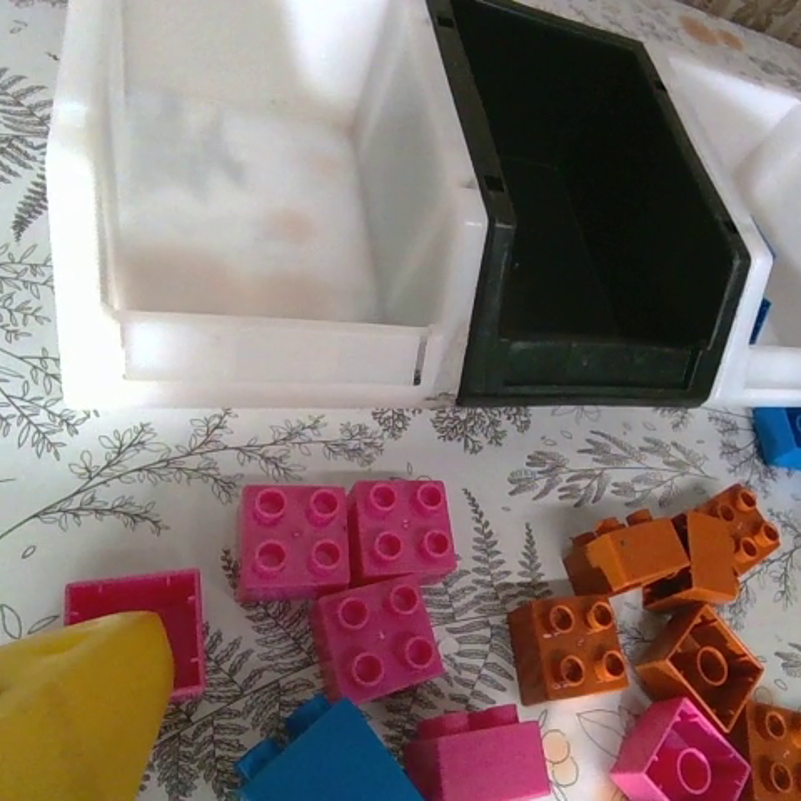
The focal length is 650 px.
If the magenta brick at 376,643 should be pushed toward the magenta-pink lego at 164,593, do the fingers go on its right or left side in the camera image?
right
If your gaze crosses the photo side to side and lands on the magenta brick at 376,643 later than the magenta-pink lego at 164,593, which edge is it heading toward, left or right?
right
